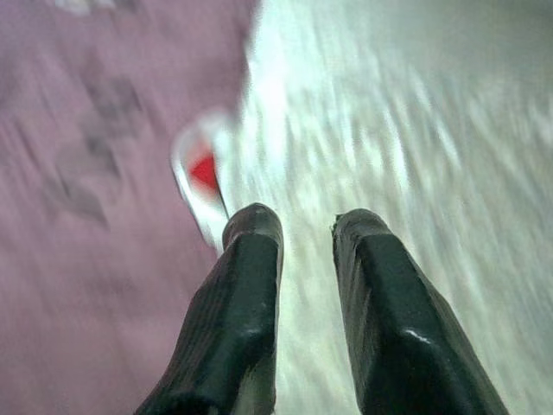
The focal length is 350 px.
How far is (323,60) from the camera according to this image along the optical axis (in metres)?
0.550

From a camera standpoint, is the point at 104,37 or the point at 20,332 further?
the point at 104,37

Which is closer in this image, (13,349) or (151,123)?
(13,349)

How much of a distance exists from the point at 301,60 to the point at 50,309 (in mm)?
467

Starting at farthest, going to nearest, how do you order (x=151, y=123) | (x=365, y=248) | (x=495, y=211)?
(x=495, y=211)
(x=151, y=123)
(x=365, y=248)

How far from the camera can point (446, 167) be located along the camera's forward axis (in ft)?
1.296

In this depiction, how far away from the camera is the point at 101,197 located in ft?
0.733

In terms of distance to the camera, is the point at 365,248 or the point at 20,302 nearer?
the point at 365,248

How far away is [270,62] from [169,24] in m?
0.144

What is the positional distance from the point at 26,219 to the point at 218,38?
0.352 metres

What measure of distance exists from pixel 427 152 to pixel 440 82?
0.229 meters

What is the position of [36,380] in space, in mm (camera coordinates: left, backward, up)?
(126, -182, -92)

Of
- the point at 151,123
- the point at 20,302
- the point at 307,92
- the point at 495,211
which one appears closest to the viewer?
the point at 20,302

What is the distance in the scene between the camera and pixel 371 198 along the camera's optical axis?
1.102 feet

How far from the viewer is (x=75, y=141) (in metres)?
0.261

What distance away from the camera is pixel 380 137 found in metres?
0.415

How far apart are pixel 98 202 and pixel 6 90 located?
0.561 feet

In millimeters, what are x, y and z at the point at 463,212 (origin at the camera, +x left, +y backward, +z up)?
(-185, -344, -7)

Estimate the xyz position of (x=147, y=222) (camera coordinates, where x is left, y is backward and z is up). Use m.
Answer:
(0.081, -0.216, -0.011)

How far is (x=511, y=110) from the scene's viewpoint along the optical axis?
21.28 inches

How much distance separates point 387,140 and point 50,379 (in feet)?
1.247

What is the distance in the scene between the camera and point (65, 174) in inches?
9.22

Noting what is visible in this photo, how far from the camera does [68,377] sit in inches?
7.30
